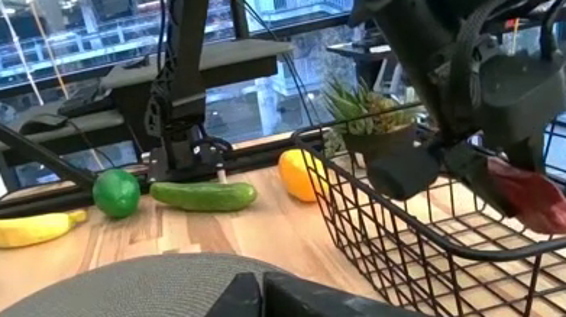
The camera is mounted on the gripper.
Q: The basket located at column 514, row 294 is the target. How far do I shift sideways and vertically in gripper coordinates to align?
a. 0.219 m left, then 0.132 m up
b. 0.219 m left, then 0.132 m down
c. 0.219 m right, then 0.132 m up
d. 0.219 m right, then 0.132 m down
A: d
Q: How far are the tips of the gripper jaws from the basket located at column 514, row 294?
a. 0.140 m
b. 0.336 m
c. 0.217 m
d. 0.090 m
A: b
